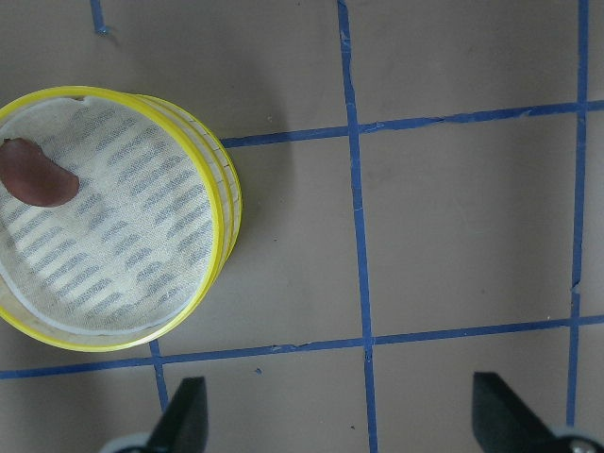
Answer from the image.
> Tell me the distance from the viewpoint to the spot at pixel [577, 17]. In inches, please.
It's about 16.9 in away.
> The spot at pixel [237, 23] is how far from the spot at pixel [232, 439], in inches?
Straight line: 18.5 in.
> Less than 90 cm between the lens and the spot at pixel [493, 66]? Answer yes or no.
Yes.
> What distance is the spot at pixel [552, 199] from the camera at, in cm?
Looks like 46.8 cm.
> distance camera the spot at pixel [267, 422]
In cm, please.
It's 52.6 cm away.
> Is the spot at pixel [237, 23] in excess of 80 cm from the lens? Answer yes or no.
No.
